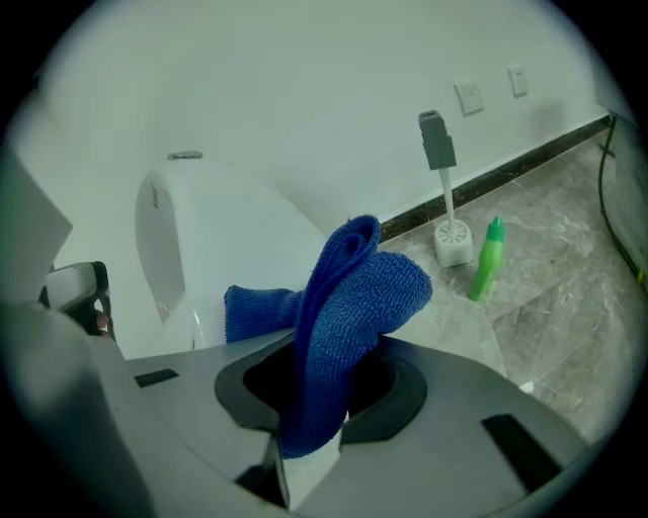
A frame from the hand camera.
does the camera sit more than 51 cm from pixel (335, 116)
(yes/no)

no

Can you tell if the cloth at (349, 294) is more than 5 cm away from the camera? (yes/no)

yes

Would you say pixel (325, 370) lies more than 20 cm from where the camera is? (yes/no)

no

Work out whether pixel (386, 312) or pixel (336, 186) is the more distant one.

Pixel (336, 186) is further away.

